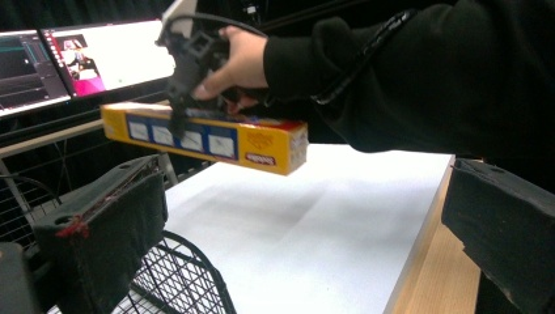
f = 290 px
Could you tell me how far apart the spot at (231, 69) and the spot at (207, 79) really are (meters)?
0.038 meters
The spot at (159, 85) closer than the spot at (291, 166)? Return a boolean.
False
Judge whether the spot at (207, 79) lies more than 0.69 meters away from the camera. Return a boolean.
False
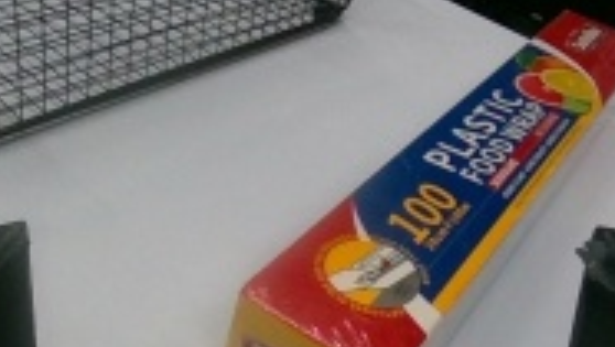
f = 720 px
Could you tell me how far apart the spot at (21, 338) and the spot at (557, 190) really are (meters)?
0.355 meters
The spot at (398, 269) closer than the spot at (586, 170)? Return a boolean.
True
Judge whether the spot at (133, 173) lies more than 0.7 meters away from the camera. Return a boolean.
False
